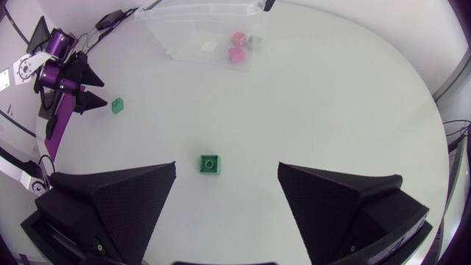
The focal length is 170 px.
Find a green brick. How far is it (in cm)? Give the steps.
Pixel: (210, 160)
Opposite edges: (199, 164), (220, 164)
Span in pixels = 220 - 199 = 21 px
Real span ≈ 3.6 cm
Depth = focal length × real span / span in pixels = 170 × 3.6 / 21 = 29.1 cm
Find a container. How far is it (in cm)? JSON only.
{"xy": [210, 32], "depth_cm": 27.9}
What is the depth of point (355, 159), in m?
0.248
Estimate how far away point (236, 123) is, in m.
0.317
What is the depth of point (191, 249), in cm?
23.1
